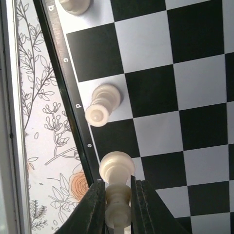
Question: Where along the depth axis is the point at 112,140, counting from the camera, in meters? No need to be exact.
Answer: 0.15 m

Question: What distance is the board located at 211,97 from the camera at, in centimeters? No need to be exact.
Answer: 14 cm

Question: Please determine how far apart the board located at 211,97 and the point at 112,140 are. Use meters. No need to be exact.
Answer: 0.07 m

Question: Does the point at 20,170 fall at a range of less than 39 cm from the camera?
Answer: yes

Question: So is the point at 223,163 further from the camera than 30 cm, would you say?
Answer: no

